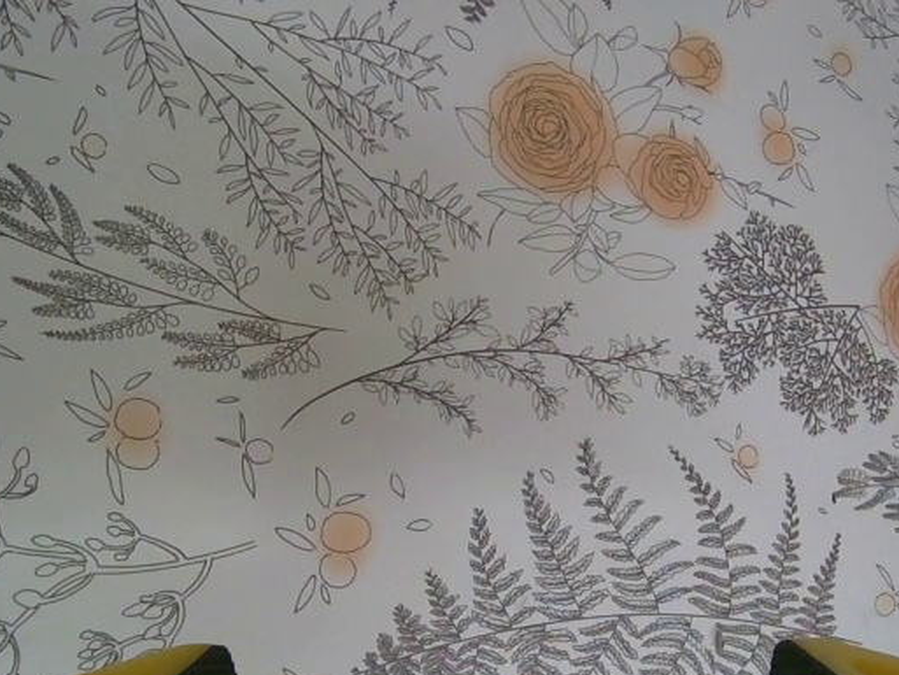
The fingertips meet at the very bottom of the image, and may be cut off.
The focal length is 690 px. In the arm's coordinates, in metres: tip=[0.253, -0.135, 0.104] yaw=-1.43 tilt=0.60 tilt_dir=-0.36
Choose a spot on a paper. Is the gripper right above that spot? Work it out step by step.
Paper: pixel (493, 367)
Going straight down, the gripper lands at: (390, 574)
Offset right in the picture ≈ 0.028 m
Offset up in the picture ≈ 0.057 m
Picture right, in the arm's axes = (cos(yaw), sin(yaw)) = (cos(-1.43), sin(-1.43)) = (0.140, -0.990)
Picture up, in the arm's axes = (-sin(yaw), cos(yaw)) = (0.990, 0.140)
Move = offset right × picture right + offset up × picture up = 0.028 × (0.140, -0.990) + 0.057 × (0.990, 0.140) = (0.060, -0.020) m
Goal = tip + move = (0.253, -0.135) + (0.060, -0.020) = (0.313, -0.155) m
Distance to move = √(0.060² + (-0.020)²) = 0.063 m
Lined up (within 0.02 m)? 0.063 ≥ 0.02, so no
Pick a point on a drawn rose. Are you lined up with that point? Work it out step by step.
Drawn rose: pixel (551, 121)
Going straight down, the gripper lands at: (390, 574)
Offset right in the picture ≈ 0.047 m
Offset up in the picture ≈ 0.130 m
Picture right, in the arm's axes = (cos(yaw), sin(yaw)) = (cos(-1.43), sin(-1.43)) = (0.140, -0.990)
Picture up, in the arm's axes = (-sin(yaw), cos(yaw)) = (0.990, 0.140)
Move = offset right × picture right + offset up × picture up = 0.047 × (0.140, -0.990) + 0.130 × (0.990, 0.140) = (0.135, -0.028) m
Goal = tip + move = (0.253, -0.135) + (0.135, -0.028) = (0.388, -0.163) m
Distance to move = √(0.135² + (-0.028)²) = 0.138 m
Lined up (within 0.02 m)? 0.138 ≥ 0.02, so no
